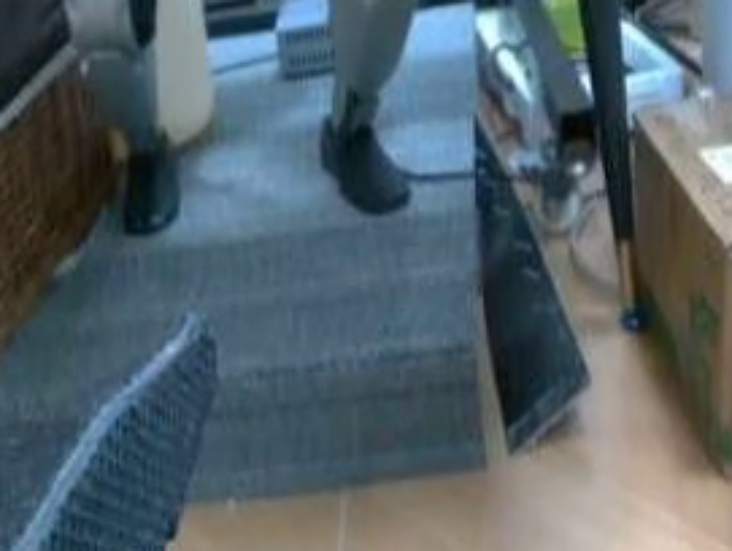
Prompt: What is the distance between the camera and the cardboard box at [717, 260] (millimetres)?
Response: Approximately 795 mm.

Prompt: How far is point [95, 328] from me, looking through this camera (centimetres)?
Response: 106.5 cm.

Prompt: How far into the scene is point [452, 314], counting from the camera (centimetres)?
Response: Somewhere near 94.5 cm.

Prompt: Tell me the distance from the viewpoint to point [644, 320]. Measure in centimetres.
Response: Its depth is about 107.2 cm.

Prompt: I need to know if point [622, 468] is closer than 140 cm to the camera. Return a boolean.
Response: True

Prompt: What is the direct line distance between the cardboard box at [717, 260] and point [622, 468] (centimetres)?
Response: It comes to 19.9 cm.

